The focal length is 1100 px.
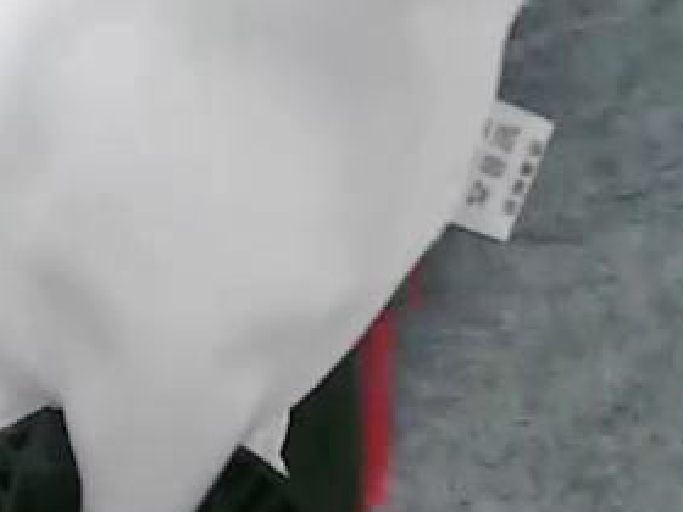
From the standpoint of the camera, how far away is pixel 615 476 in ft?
0.869

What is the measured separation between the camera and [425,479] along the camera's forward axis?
254mm

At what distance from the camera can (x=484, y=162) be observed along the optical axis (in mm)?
243

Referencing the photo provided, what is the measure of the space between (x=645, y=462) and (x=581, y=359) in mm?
31

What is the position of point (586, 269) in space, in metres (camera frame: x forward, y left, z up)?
(0.253, -0.054, -0.003)

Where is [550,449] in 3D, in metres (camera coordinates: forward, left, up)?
(0.259, -0.047, -0.044)

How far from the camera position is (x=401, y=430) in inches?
9.83

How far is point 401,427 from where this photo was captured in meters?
0.250

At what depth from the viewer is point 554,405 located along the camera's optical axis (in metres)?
0.257

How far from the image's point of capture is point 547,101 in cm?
24.2

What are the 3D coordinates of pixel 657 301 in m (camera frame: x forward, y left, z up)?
(0.258, -0.070, -0.010)

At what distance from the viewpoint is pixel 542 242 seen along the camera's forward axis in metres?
0.249

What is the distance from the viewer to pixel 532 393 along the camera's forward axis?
25.6 centimetres
